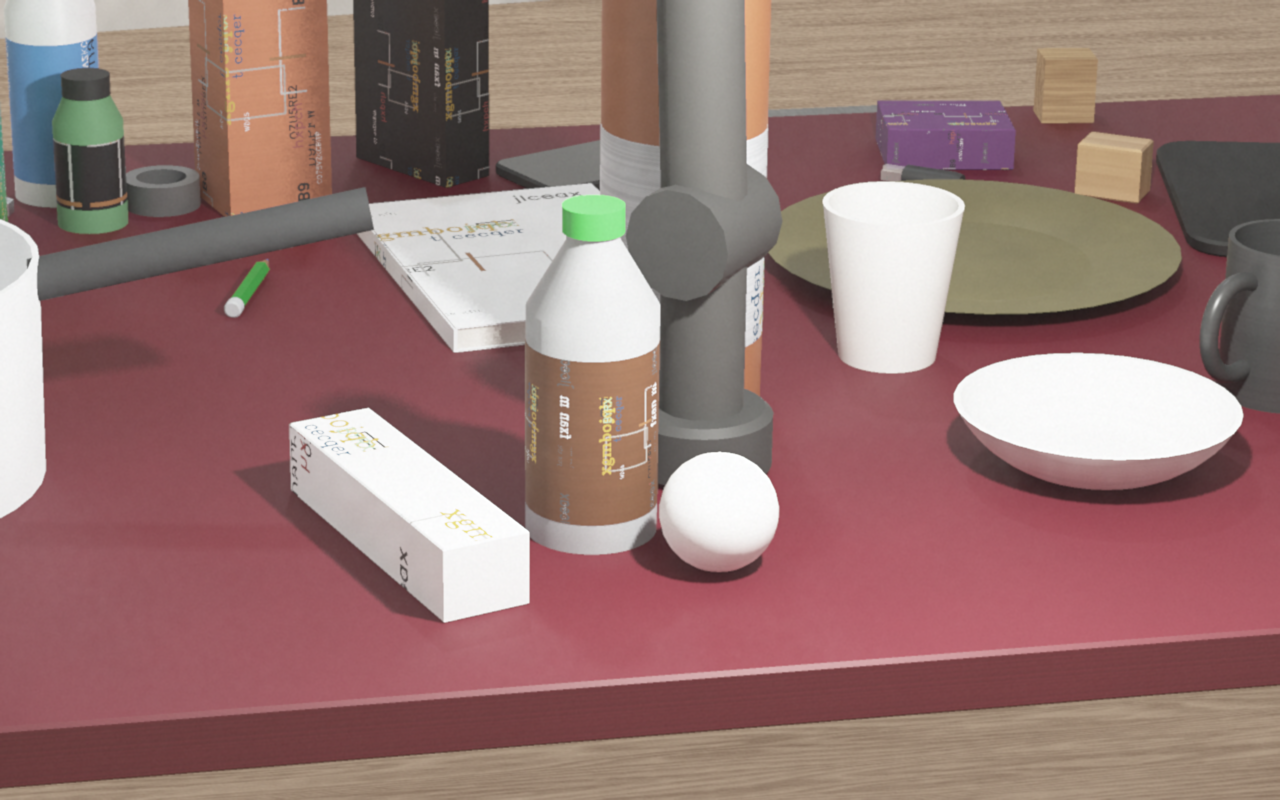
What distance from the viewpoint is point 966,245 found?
194.9 centimetres

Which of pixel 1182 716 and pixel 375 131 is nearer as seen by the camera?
pixel 375 131

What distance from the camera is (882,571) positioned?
4.947ft

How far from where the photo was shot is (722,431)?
1581 millimetres

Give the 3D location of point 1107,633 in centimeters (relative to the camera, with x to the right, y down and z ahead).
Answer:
(21.5, 10.7, 144.8)

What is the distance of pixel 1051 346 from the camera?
5.894 feet

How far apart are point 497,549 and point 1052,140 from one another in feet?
2.762

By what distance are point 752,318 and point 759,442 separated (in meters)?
0.104

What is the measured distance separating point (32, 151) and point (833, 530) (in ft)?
2.269

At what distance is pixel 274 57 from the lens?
6.427ft

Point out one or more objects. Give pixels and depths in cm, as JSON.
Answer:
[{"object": "bottle", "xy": [89, 155], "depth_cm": 194.2}, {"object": "ball", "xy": [718, 512], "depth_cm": 147.2}]

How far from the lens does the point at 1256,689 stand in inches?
119.84

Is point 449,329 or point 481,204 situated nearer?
point 449,329

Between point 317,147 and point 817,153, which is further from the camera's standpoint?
point 817,153

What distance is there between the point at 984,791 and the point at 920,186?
1.182 m

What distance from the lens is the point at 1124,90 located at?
4.997m

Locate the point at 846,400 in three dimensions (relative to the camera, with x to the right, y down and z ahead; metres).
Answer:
(0.112, 0.000, 1.714)

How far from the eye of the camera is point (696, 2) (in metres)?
1.514
